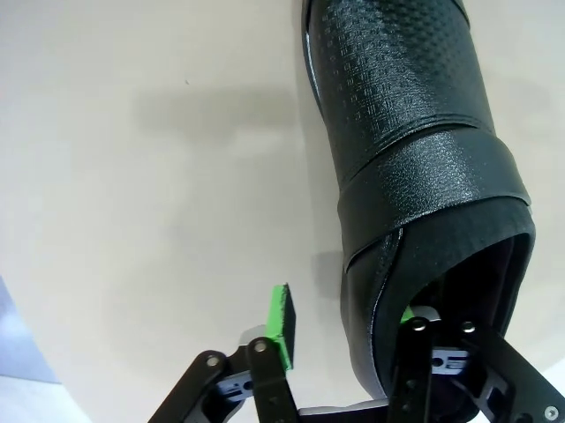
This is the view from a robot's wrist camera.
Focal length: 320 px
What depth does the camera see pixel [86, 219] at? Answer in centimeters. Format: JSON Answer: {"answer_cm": 16.0}
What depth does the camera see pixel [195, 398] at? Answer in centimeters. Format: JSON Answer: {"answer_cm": 8.2}
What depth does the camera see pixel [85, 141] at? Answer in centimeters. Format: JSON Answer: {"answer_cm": 14.6}
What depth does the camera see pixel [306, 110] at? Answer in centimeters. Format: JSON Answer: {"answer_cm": 15.6}
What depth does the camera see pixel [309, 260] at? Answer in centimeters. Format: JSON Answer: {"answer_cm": 18.4}
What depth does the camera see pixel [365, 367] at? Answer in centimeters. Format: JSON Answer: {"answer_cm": 11.9}
